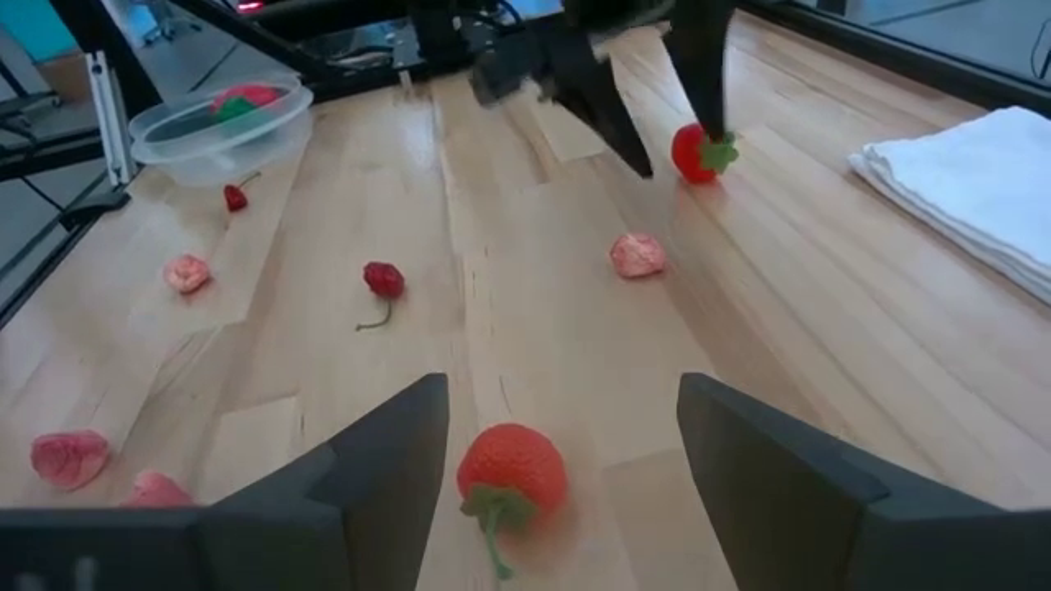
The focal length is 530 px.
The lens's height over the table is 19.5 cm.
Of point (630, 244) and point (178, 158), point (630, 244) is lower.
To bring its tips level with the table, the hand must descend 10.9 cm.
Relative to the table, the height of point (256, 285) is 0.0 cm.
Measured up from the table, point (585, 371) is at 0.0 cm.
